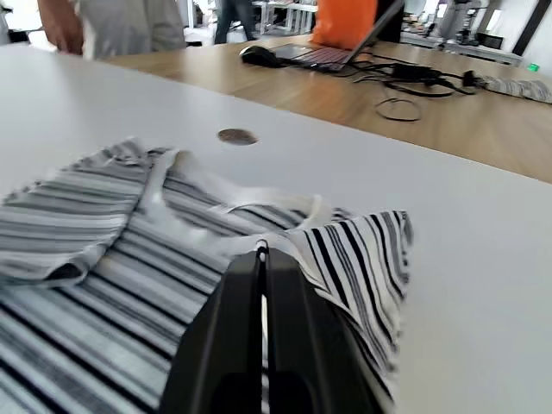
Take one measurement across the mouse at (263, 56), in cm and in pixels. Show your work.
Actual size ≈ 9.1 cm
Endpoints: (241, 52), (279, 59)
Size in the image = √((279 - 241)² + (59 - 52)²) = 39 px
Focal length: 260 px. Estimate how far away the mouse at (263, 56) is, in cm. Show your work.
Distance from the camera = focal length × actual size / size in the image = 260 × 9.1 / 39 = 60.7 cm
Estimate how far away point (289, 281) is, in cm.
7.6
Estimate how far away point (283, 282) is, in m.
0.075
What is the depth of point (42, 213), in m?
0.165
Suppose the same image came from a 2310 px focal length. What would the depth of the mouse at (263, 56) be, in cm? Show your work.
Distance from the camera = focal length × actual size / size in the image = 2310 × 9.1 / 39 = 539.0 cm
